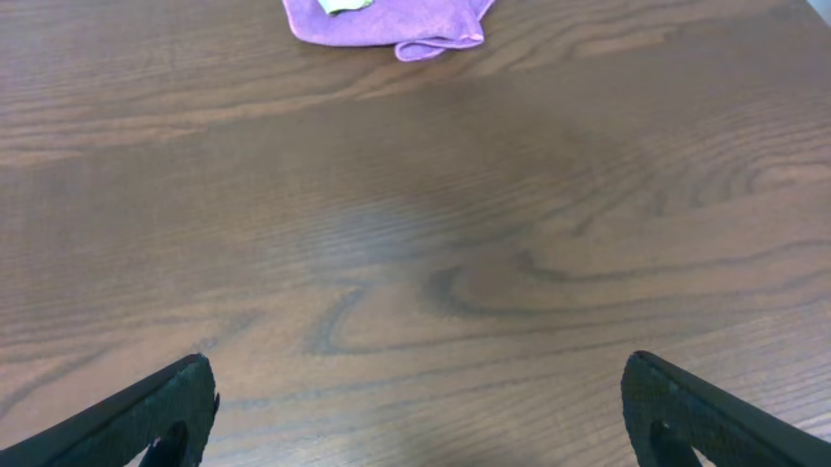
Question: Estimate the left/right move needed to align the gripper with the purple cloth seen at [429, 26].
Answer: right 1.3 centimeters

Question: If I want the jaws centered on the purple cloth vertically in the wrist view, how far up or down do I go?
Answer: up 8.2 centimeters

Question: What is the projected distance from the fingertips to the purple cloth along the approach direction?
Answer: around 35.3 centimeters

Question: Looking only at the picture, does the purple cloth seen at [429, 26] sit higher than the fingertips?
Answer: yes

